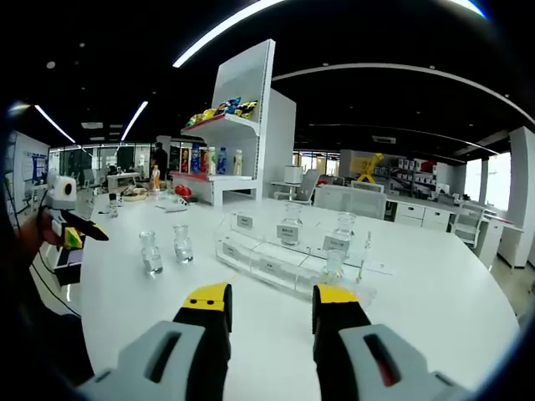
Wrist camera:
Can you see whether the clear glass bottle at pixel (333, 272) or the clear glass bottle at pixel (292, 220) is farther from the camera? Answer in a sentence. The more distant is the clear glass bottle at pixel (292, 220).
